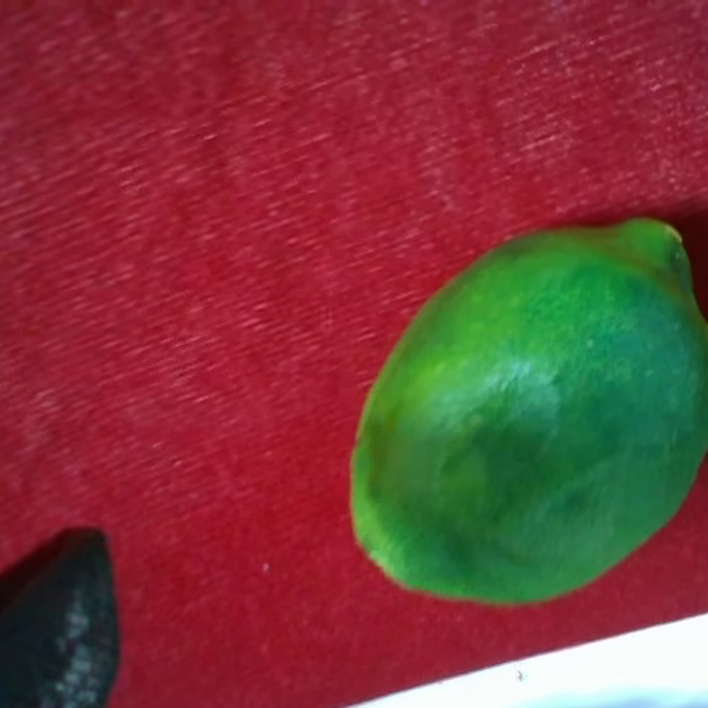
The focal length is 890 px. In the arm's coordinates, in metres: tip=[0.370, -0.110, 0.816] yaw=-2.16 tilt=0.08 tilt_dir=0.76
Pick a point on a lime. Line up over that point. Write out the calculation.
Lime: at (539, 413)
Going straight down, the gripper lands at: (470, 457)
Offset right in the picture ~ 0.012 m
Offset up in the picture ~ 0.008 m
Picture right, in the arm's axes = (cos(yaw), sin(yaw)) = (cos(-2.16), sin(-2.16)) = (-0.556, -0.831)
Picture up, in the arm's axes = (-sin(yaw), cos(yaw)) = (0.831, -0.556)
Move = offset right * picture right + offset up * picture up = 0.012 * (-0.556, -0.831) + 0.008 * (0.831, -0.556) = (0.000, -0.014) m
Target = tip + move = (0.370, -0.110) + (0.000, -0.014) = (0.370, -0.124) m
Distance to move = sqrt(0.000**2 + (-0.014)**2) = 0.014 m
Already lined up (within 0.02 m)? 0.014 < 0.02, so yes
